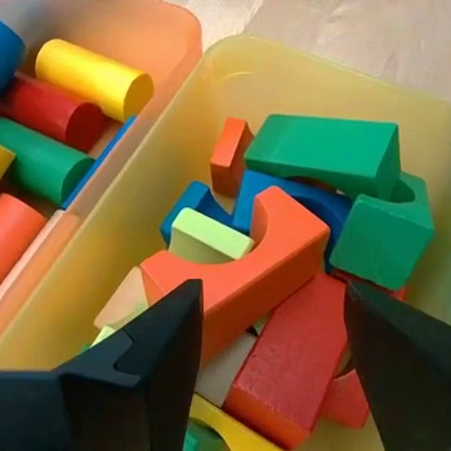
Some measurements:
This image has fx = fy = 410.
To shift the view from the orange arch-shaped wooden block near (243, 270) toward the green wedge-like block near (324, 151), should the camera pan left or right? right
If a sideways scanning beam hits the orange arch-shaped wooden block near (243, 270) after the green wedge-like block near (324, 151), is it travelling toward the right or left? left
